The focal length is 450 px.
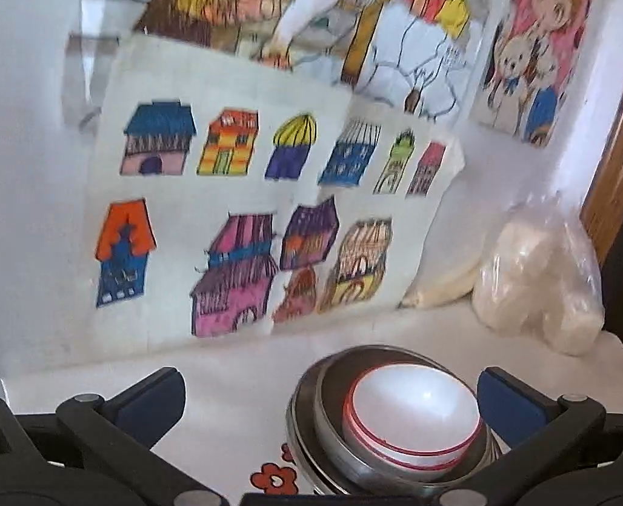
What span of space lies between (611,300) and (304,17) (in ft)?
2.897

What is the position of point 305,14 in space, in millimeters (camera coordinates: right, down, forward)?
(-5, -166, 286)

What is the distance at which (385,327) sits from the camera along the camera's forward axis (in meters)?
0.485

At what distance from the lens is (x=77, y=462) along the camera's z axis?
3.12 inches

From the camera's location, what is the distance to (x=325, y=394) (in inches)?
11.22

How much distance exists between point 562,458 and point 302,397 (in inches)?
9.92

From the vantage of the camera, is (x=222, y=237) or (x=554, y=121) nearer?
(x=222, y=237)

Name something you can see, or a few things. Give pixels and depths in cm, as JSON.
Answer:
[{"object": "white bowl", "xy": [414, 415], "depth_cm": 27.3}, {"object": "white tablecloth", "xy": [229, 390], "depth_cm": 33.6}, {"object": "steel bowl", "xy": [319, 415], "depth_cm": 26.4}]

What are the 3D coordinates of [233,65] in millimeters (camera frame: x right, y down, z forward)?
(-52, -122, 276)

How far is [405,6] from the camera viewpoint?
0.337 metres

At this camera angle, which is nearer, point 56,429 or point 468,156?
point 56,429

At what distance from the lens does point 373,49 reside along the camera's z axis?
0.341m

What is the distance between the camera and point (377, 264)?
0.480 m

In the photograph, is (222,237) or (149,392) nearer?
(149,392)

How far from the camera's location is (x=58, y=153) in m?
0.232

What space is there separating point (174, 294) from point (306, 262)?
12.7cm

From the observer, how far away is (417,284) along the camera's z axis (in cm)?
54.4

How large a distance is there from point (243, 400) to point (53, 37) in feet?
0.920
